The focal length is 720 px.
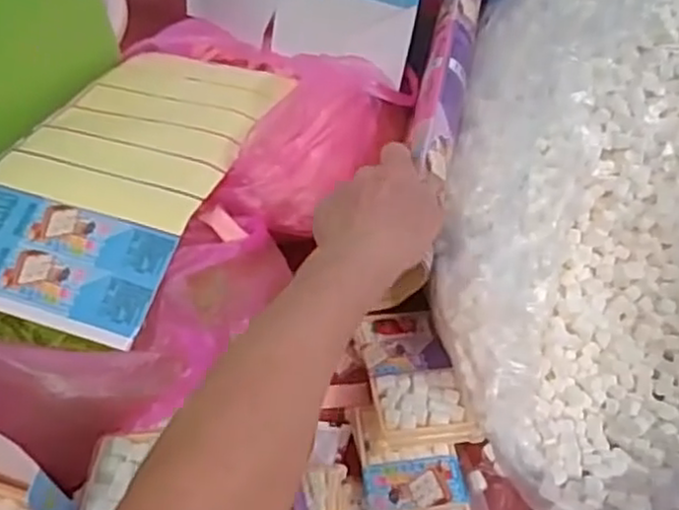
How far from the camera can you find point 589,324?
0.55 meters

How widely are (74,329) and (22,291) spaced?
0.164 ft

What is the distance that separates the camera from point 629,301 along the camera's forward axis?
22.40 inches

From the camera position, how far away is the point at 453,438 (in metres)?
0.51

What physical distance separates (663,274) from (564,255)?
8.2 centimetres

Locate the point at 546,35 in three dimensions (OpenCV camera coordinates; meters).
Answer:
(0.179, -0.188, 0.615)

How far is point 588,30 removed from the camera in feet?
1.96

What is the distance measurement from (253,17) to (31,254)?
0.43 meters

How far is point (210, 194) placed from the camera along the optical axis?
58.2cm

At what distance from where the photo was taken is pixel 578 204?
1.869 ft

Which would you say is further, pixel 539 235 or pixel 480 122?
pixel 480 122

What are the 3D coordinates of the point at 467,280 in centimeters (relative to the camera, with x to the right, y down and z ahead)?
(9.8, 2.0, 53.8)

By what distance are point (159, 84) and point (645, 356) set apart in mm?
495

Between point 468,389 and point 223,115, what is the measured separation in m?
0.33

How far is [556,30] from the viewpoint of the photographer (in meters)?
0.61

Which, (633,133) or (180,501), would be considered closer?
(180,501)

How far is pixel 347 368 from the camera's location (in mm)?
581

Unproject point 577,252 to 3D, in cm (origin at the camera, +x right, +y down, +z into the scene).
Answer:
(19.4, -0.2, 57.4)

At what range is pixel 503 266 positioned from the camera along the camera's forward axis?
0.53m

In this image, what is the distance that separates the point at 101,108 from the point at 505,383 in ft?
1.40

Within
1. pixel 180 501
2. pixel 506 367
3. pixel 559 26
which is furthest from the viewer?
pixel 559 26

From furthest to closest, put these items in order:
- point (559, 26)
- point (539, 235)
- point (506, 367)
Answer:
point (559, 26) > point (539, 235) > point (506, 367)

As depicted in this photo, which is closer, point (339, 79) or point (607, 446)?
point (607, 446)
